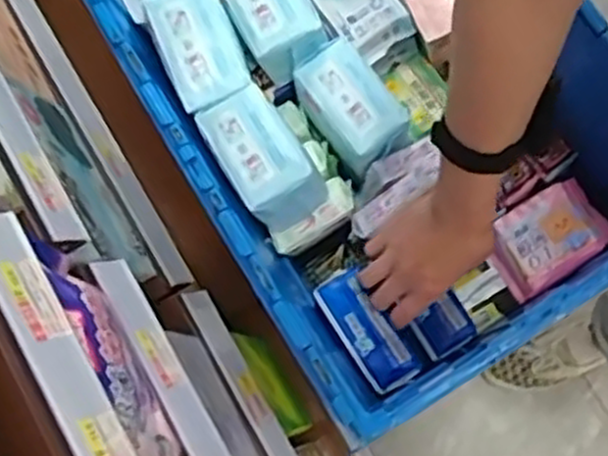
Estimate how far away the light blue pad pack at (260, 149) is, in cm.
75.5
